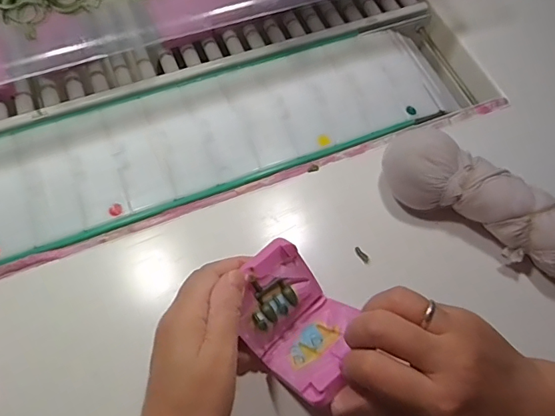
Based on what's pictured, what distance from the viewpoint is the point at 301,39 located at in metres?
0.47

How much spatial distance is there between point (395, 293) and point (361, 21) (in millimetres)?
335

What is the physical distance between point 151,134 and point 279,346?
0.702 feet

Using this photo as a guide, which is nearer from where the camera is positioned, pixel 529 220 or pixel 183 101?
pixel 529 220

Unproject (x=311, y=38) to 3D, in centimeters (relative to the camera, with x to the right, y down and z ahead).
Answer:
(3.6, -17.7, 46.8)

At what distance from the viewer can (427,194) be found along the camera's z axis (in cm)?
37.0

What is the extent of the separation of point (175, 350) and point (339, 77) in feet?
0.98

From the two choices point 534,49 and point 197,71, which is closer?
point 197,71

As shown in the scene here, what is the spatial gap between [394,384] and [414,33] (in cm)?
40.7

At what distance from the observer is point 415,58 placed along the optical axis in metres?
0.47

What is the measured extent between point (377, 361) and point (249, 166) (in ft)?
0.69

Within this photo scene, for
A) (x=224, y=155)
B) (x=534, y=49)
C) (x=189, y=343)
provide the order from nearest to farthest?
(x=189, y=343) → (x=224, y=155) → (x=534, y=49)

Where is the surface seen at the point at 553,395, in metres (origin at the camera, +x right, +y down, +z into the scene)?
(0.159, 0.107, 0.265)

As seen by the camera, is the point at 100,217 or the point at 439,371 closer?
the point at 439,371

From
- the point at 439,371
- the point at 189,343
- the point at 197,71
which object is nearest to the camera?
the point at 439,371

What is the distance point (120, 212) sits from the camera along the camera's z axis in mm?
377

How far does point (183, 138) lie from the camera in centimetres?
40.7

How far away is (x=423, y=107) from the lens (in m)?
0.44

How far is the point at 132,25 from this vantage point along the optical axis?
472 mm

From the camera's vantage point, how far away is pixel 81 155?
396 millimetres

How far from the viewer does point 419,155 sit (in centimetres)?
35.9

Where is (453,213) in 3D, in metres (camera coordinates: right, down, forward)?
(0.150, 0.004, 0.386)
